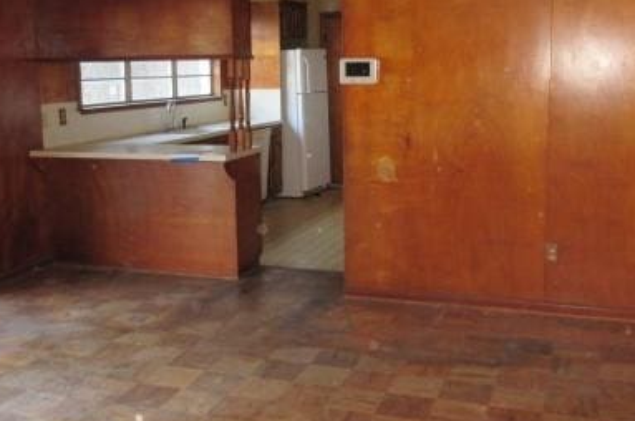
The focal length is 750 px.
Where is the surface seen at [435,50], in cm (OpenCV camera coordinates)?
(65, -88, 411)

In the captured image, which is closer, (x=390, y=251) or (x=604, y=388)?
(x=604, y=388)

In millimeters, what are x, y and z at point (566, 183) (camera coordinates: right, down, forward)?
(1334, -148, 4031)

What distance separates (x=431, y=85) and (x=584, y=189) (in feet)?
3.25

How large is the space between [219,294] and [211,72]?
3873mm

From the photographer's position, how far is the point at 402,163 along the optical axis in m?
4.28

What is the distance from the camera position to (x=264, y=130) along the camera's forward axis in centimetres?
746

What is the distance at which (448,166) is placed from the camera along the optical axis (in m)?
4.20

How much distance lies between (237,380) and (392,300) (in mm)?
1344

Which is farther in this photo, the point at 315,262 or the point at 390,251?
the point at 315,262

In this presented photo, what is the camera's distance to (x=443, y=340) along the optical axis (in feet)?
12.6

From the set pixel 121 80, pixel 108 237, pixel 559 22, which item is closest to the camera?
pixel 559 22

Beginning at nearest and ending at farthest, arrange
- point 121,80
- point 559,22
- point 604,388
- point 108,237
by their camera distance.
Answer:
1. point 604,388
2. point 559,22
3. point 108,237
4. point 121,80

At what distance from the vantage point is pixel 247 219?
5.05 meters

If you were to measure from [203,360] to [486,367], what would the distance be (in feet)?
4.36

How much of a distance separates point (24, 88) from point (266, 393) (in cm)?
301

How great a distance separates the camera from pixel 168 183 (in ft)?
16.3

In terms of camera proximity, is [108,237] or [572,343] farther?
[108,237]

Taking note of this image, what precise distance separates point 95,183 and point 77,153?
238mm

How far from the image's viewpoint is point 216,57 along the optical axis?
15.5 ft

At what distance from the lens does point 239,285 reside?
4.79m

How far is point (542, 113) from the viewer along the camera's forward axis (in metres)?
4.00

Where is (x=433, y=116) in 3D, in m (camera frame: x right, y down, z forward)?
(0.65, -0.52, 4.18)
